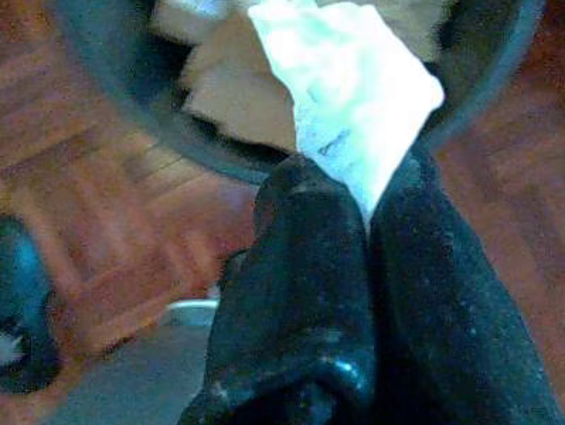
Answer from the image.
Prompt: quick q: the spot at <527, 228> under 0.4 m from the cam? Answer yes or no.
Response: No.

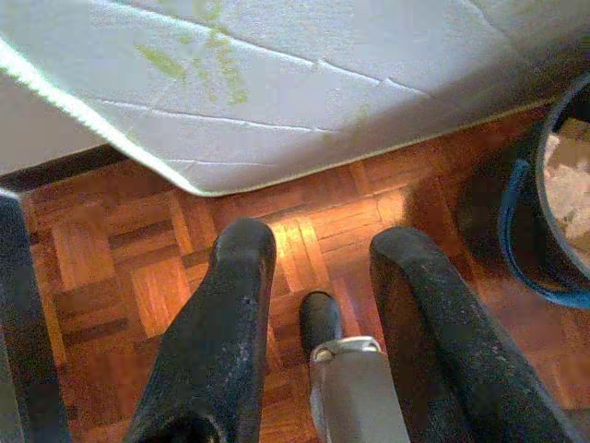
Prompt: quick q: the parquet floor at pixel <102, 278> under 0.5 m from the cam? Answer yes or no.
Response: No.

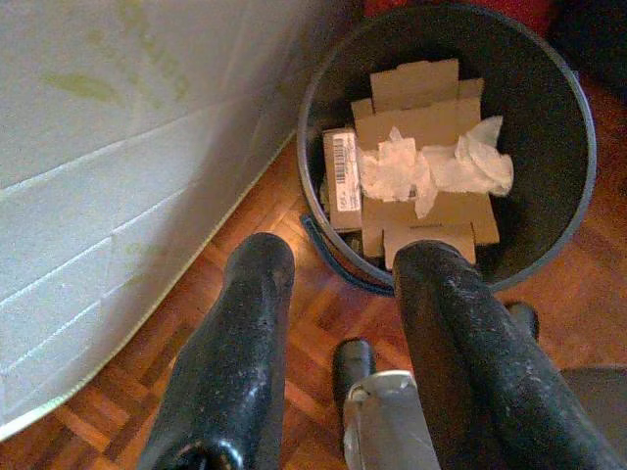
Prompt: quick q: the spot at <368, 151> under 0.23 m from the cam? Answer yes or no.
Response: No.

